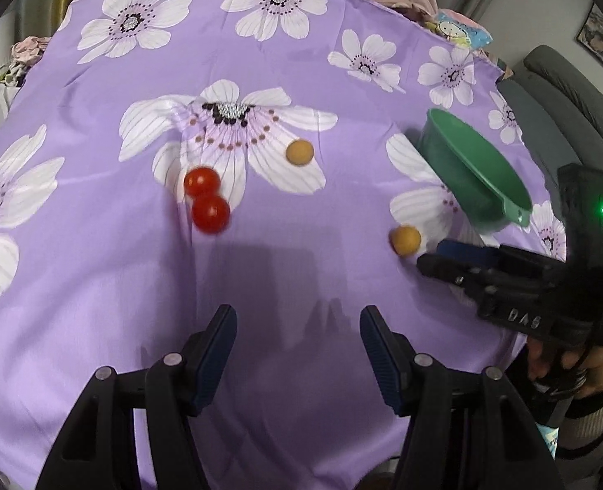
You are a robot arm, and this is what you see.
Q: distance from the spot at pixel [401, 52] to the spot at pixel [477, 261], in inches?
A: 26.2 inches
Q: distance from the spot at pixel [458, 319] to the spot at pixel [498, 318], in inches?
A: 3.4 inches
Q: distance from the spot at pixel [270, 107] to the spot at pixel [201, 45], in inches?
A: 12.3 inches
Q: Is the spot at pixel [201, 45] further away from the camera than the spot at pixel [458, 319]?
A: yes
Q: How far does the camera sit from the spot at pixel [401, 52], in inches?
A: 20.3 inches
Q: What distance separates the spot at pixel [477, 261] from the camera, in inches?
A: 6.9 inches
